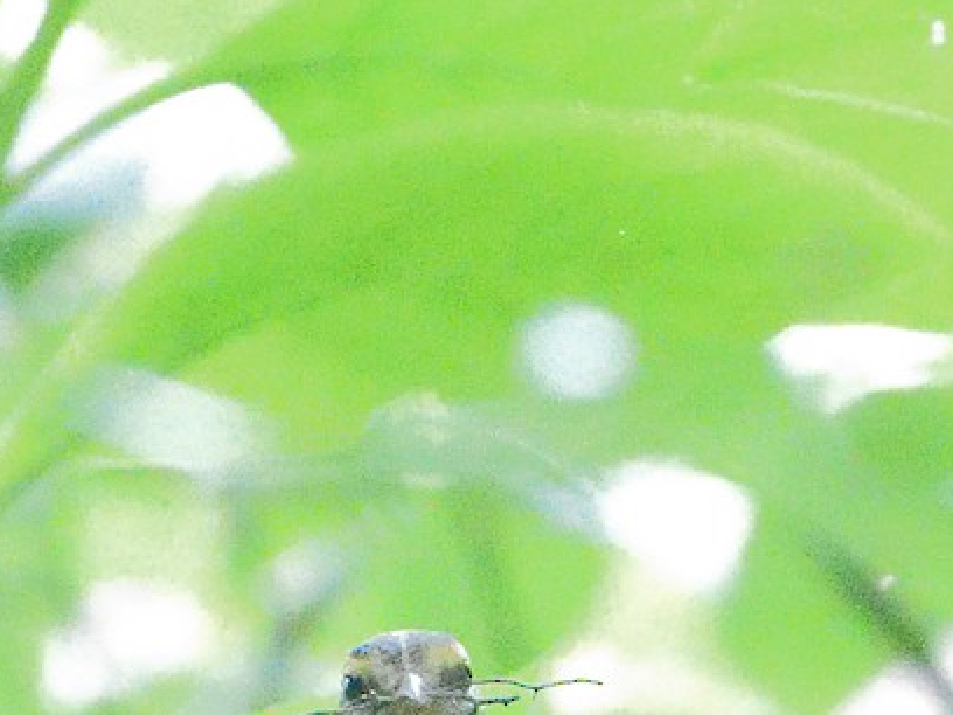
pixel (522, 5) observed depth (inches): 33
farther from lens, the blurred green leaf at (510, 251) or the large green leaf at (713, 64): large green leaf
the large green leaf at (713, 64) → the blurred green leaf at (510, 251) length (inches): 6
depth reading for pixel (505, 274) (inches): 28
lens-to-pixel (543, 202) distance (inches): 28
depth to pixel (220, 276) (inches): 29
